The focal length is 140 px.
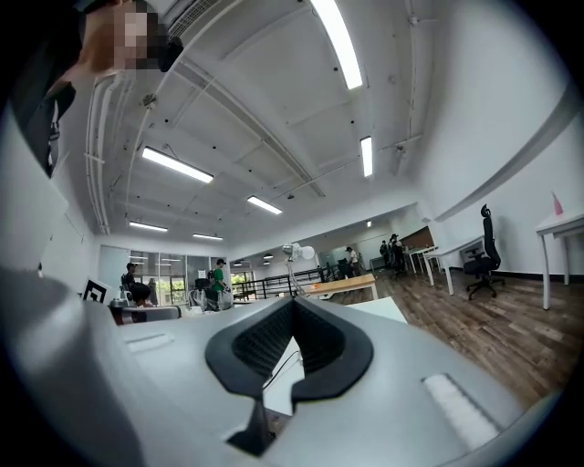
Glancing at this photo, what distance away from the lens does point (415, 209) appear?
3536 millimetres

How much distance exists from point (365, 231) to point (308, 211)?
8.631 ft

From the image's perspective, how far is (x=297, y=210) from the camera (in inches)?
193.06

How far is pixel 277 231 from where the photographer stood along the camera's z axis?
202.49 inches

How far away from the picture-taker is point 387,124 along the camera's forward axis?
79.02 inches

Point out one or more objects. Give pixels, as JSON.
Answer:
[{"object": "lamp", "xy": [294, 254]}]

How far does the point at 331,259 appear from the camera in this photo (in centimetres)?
579.5

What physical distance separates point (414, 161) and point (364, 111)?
2.06 metres

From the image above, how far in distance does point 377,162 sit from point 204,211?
5709 mm

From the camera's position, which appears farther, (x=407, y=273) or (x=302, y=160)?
(x=407, y=273)

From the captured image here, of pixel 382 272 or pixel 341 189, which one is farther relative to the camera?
pixel 382 272

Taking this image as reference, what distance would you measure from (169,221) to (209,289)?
4.43m

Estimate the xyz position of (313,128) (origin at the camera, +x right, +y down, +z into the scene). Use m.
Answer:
(0.322, -1.885, 2.193)

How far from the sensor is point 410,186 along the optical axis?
10.585ft

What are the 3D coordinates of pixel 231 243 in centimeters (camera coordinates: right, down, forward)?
(-318.1, 69.5, 636.5)

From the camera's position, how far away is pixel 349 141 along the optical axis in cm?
254.3

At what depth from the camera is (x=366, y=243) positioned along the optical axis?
5.33 meters

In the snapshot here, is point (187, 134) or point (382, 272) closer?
point (187, 134)
